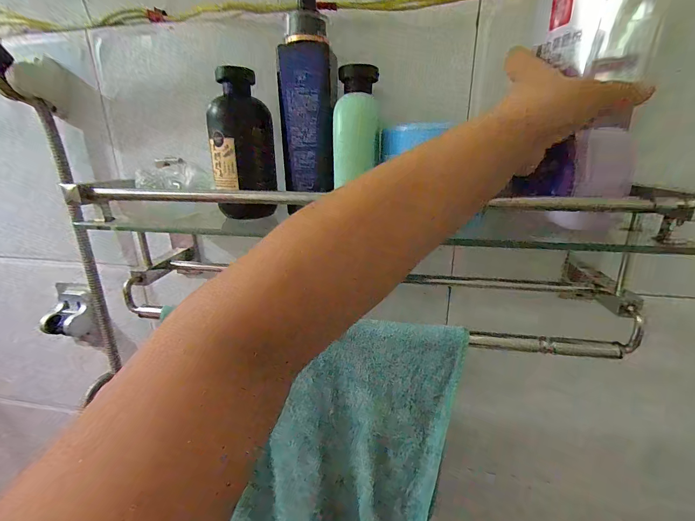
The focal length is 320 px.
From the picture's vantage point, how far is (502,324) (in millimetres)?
413

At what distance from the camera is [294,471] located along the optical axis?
0.386 m

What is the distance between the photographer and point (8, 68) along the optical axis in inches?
14.40

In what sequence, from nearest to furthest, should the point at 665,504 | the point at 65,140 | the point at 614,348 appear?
the point at 614,348 < the point at 65,140 < the point at 665,504

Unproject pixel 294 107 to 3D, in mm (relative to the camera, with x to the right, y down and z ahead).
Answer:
(-49, -142, 296)

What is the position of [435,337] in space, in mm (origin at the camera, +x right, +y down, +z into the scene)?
(84, 73, 305)

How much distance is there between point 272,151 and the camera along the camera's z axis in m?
0.342

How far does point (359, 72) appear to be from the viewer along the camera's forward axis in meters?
0.291

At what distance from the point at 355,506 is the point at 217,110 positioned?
47.7cm

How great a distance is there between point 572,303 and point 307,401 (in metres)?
0.336

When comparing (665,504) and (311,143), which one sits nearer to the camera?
(311,143)

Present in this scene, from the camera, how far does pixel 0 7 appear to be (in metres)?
0.394

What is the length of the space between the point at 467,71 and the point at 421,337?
0.916 ft

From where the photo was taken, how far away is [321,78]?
0.956 feet

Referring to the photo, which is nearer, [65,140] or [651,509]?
[65,140]

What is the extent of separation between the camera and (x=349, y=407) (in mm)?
346

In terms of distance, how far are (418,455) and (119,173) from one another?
20.26 inches

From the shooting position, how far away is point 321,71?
0.291 metres

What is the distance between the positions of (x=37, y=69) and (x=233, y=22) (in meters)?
0.280

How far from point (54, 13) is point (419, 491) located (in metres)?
0.751

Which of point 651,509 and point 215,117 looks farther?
point 651,509

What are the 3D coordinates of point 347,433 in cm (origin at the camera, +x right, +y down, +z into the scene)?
(0.0, 19.4, 35.7)

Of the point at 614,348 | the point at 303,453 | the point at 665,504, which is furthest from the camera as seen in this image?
the point at 665,504
